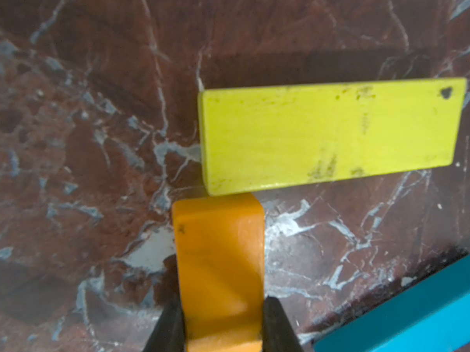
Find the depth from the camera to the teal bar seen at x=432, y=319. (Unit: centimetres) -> About 11.3 centimetres
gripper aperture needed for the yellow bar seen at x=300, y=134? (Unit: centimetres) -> About 2.9 centimetres
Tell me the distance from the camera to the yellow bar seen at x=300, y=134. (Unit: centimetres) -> About 7.9 centimetres
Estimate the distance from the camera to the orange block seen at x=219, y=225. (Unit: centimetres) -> About 8.0 centimetres
